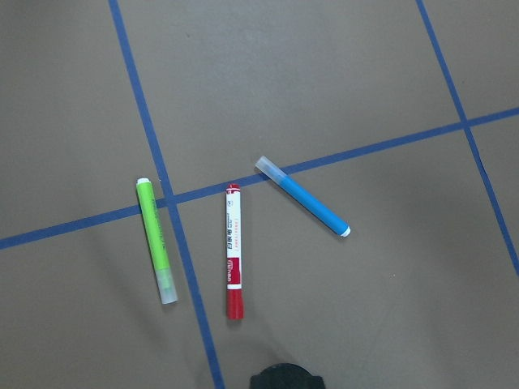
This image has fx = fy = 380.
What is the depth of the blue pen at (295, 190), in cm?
44.5
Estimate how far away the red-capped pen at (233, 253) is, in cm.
41.7
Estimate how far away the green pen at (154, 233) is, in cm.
40.7
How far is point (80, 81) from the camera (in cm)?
42.7
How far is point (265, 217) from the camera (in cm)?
43.9
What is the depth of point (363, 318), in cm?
44.0
